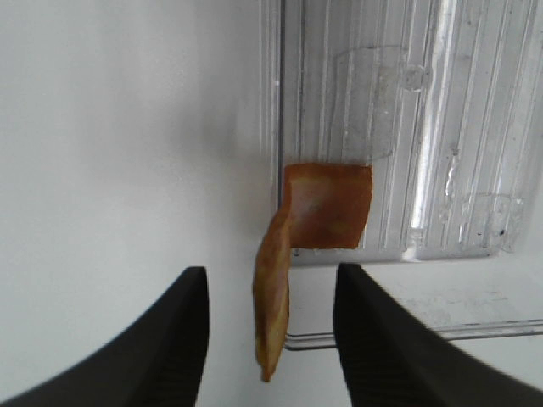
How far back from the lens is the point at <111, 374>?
around 69 mm
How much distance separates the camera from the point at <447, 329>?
around 177 mm
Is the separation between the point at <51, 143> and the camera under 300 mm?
yes
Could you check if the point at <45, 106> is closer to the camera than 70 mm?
no
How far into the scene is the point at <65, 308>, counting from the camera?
around 205 mm
